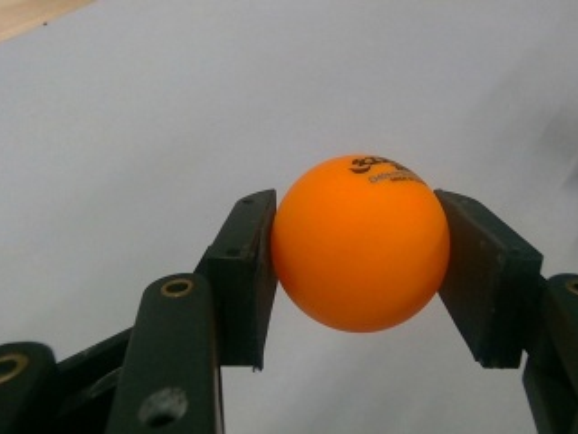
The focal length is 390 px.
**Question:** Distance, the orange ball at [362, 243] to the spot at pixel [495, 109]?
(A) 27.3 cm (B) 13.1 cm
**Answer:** A

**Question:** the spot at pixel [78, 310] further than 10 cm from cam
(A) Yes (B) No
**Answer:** A

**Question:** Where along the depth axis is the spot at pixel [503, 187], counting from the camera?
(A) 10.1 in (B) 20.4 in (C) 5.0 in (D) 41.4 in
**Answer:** A

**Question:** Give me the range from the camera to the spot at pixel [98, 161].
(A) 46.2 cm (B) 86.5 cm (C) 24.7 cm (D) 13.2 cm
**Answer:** C

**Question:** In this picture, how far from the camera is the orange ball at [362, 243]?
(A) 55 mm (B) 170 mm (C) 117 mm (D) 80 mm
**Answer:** D

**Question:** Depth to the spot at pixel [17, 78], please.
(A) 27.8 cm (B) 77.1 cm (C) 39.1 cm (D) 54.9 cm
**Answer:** A

